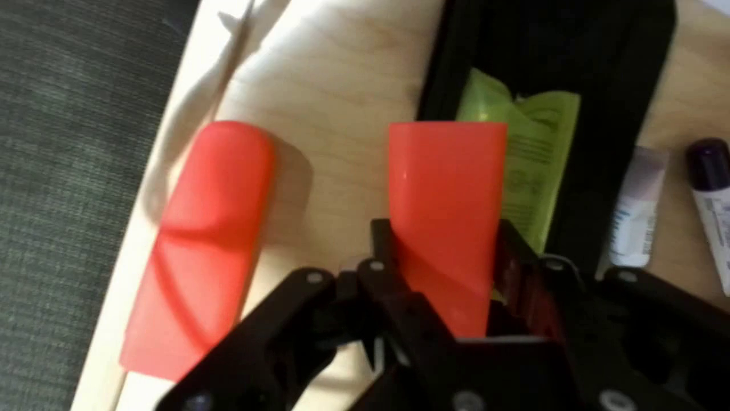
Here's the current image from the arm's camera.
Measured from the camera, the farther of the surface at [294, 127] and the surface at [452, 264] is the surface at [294, 127].
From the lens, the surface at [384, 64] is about 0.181 m away.
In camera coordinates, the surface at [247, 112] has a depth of 0.180 m.
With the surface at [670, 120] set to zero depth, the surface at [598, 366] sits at -0.124 m.
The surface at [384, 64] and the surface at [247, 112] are 0.063 m apart.
